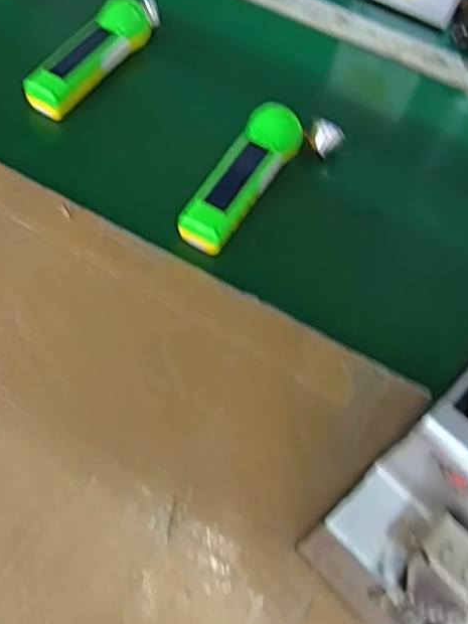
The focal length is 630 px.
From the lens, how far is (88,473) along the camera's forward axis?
46.0 cm

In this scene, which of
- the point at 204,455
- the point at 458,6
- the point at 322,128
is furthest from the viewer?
the point at 458,6

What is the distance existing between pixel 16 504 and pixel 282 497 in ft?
0.622

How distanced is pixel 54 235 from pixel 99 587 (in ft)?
0.953

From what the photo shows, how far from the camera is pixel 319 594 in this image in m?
0.441

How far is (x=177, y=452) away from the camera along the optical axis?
1.559 feet

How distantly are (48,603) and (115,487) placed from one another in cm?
8.5

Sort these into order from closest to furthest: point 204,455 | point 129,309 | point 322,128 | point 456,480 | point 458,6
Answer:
point 456,480 → point 204,455 → point 129,309 → point 322,128 → point 458,6

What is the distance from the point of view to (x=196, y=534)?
1.469 feet

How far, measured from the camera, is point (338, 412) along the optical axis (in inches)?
19.91

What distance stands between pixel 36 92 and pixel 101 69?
8.1 centimetres

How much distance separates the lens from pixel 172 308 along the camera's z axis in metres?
0.541

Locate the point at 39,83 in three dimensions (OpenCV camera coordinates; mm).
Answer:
(-195, -231, 614)

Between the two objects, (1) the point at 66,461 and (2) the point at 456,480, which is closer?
(2) the point at 456,480

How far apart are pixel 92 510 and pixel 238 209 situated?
0.921 ft

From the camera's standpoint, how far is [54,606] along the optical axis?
418 millimetres

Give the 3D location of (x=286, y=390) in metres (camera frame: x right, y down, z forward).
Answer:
(0.041, 0.061, 0.506)

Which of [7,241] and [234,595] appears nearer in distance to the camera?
[234,595]

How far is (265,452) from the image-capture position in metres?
0.482

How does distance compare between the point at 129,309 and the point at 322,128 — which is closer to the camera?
the point at 129,309

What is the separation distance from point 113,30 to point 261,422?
1.463 feet

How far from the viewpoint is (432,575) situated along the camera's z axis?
0.361 metres

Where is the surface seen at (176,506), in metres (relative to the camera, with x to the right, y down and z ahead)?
(-0.042, 0.139, 0.457)
